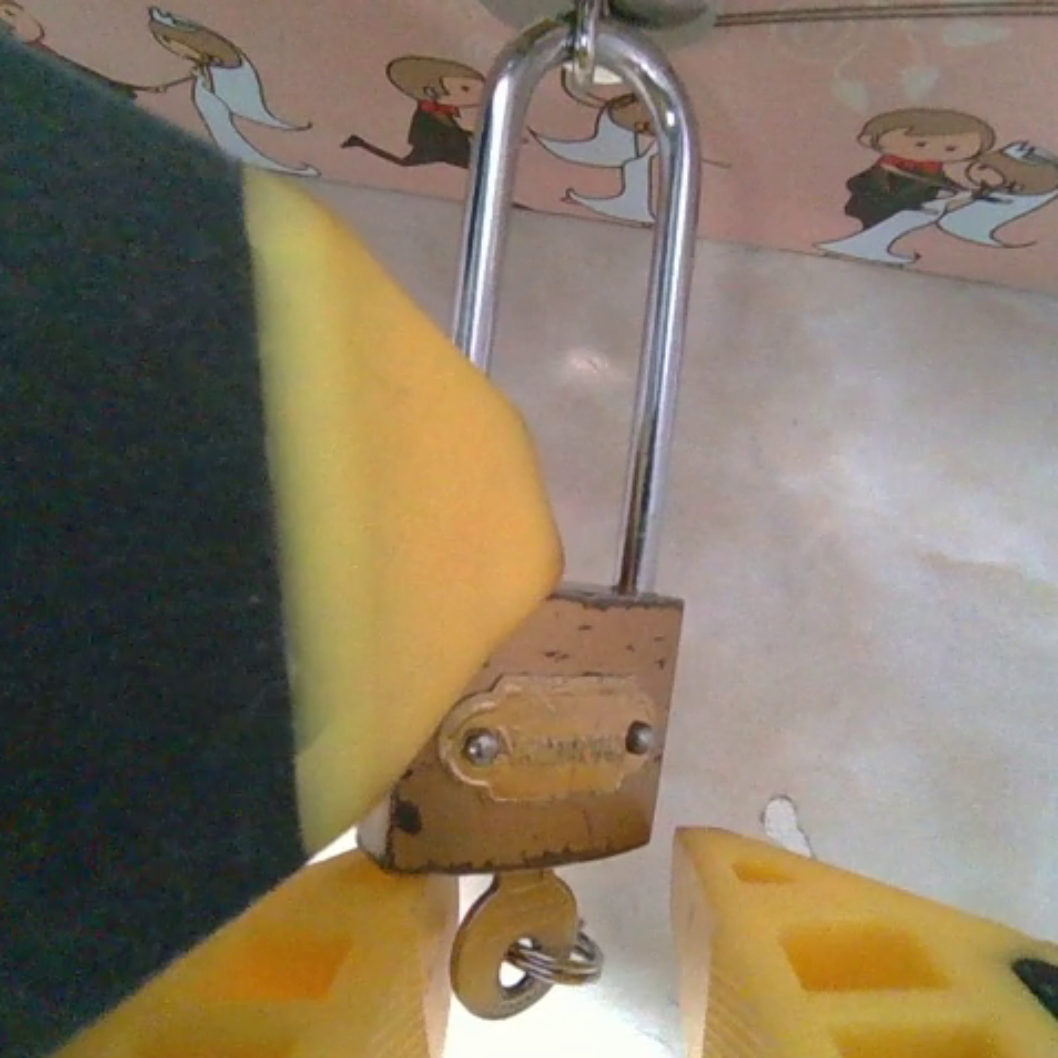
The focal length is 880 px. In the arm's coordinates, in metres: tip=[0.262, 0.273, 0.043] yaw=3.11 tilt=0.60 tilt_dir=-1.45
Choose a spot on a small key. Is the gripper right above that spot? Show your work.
Small key: at (511, 945)
Spot straight below the gripper: (567, 871)
Offset right in the picture ≈ -0.005 m
Offset up in the picture ≈ -0.007 m
Picture right, in the arm's axes = (cos(yaw), sin(yaw)) = (cos(3.11), sin(3.11)) = (-1.000, 0.032)
Picture up, in the arm's axes = (-sin(yaw), cos(yaw)) = (-0.032, -1.000)
Move = offset right · picture right + offset up · picture up = -0.005 · (-1.000, 0.032) + (-0.007) · (-0.032, -1.000) = (0.005, 0.007) m
Goal = tip + move = (0.262, 0.273) + (0.005, 0.007) = (0.267, 0.280) m
Length of the move = √(0.005² + 0.007²) = 0.009 m
Lined up (within 0.02 m)? 0.009 < 0.02, so yes
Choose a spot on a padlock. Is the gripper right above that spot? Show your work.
Padlock: at (544, 735)
Spot straight below the gripper: (567, 871)
Offset right in the picture ≈ 0.001 m
Offset up in the picture ≈ 0.015 m
Picture right, in the arm's axes = (cos(yaw), sin(yaw)) = (cos(3.11), sin(3.11)) = (-1.000, 0.032)
Picture up, in the arm's axes = (-sin(yaw), cos(yaw)) = (-0.032, -1.000)
Move = offset right · picture right + offset up · picture up = 0.001 · (-1.000, 0.032) + 0.015 · (-0.032, -1.000) = (-0.001, -0.015) m
Goal = tip + move = (0.262, 0.273) + (-0.001, -0.015) = (0.261, 0.258) m
Length of the move = √((-0.001)² + (-0.015)²) = 0.015 m
Lined up (within 0.02 m)? 0.015 < 0.02, so yes
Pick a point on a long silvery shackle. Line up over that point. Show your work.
Long silvery shackle: at (657, 333)
Spot straight below the gripper: (567, 871)
Offset right in the picture ≈ 0.011 m
Offset up in the picture ≈ 0.054 m
Picture right, in the arm's axes = (cos(yaw), sin(yaw)) = (cos(3.11), sin(3.11)) = (-1.000, 0.032)
Picture up, in the arm's axes = (-sin(yaw), cos(yaw)) = (-0.032, -1.000)
Move = offset right · picture right + offset up · picture up = 0.011 · (-1.000, 0.032) + 0.054 · (-0.032, -1.000) = (-0.013, -0.054) m
Goal = tip + move = (0.262, 0.273) + (-0.013, -0.054) = (0.249, 0.219) m
Length of the move = √((-0.013)² + (-0.054)²) = 0.056 m
Lined up already (within 0.02 m)? 0.056 ≥ 0.02, so no
